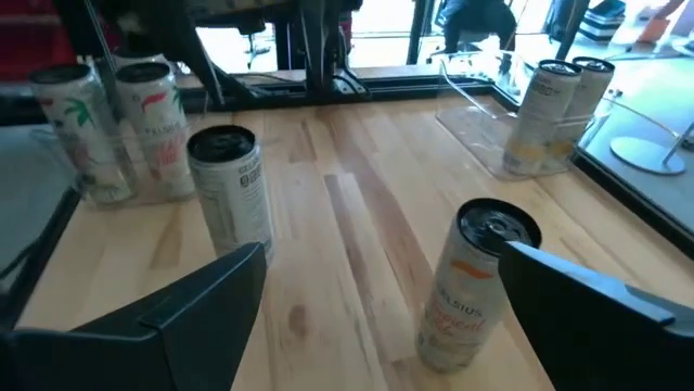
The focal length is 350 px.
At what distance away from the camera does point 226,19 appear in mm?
260

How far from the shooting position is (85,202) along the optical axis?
438 mm

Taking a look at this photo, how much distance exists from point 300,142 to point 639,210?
0.503 m

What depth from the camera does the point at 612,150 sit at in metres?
2.306

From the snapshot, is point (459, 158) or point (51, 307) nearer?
point (51, 307)

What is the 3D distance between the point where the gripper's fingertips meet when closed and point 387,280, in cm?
28.2

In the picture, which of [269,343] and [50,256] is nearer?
[269,343]

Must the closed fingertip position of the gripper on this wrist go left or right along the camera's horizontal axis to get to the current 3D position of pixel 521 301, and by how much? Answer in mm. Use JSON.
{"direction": "right", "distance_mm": 35}

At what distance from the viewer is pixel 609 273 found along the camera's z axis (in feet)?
1.324

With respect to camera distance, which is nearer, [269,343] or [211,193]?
[211,193]

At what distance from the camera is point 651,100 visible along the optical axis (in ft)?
9.632

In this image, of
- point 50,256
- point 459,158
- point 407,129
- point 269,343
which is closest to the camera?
point 269,343

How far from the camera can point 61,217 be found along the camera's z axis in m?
0.422

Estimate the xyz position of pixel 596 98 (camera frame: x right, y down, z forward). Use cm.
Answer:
(32.9, -13.1, 47.3)

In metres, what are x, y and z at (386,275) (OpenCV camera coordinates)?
(0.036, 0.087, 0.385)

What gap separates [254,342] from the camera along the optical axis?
1.045 ft

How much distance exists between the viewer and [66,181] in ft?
1.550

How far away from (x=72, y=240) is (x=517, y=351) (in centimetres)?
48.7

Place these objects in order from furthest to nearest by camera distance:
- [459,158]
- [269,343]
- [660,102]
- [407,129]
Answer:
[660,102] → [407,129] → [459,158] → [269,343]

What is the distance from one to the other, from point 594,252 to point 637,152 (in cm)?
244.8

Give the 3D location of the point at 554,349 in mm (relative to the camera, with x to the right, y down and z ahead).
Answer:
(47, 36, 83)

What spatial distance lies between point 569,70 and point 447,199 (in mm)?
228

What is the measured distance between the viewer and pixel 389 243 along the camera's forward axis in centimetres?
42.1

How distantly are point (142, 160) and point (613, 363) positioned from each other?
1.533 feet

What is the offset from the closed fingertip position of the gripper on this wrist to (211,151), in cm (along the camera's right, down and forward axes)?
(-12.1, -5.3, 16.6)

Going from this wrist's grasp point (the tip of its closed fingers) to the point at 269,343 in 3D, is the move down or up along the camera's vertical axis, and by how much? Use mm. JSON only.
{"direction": "down", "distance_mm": 116}

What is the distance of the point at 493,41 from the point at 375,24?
121.6 centimetres
